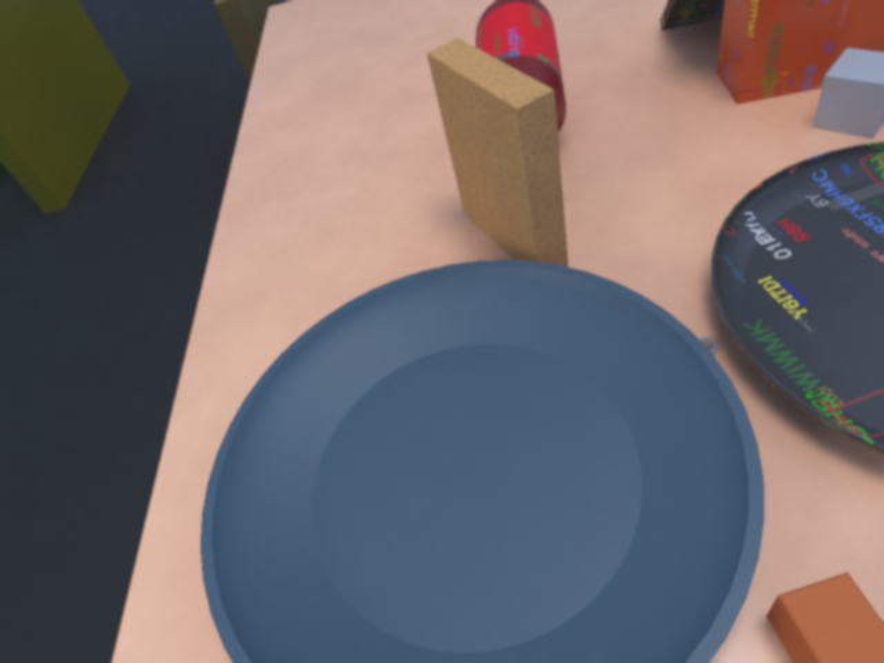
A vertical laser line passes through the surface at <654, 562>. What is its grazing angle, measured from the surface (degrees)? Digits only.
67

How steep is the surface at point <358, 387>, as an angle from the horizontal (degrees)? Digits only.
21

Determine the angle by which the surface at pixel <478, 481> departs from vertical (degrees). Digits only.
90

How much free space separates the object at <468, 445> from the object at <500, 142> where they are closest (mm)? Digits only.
7

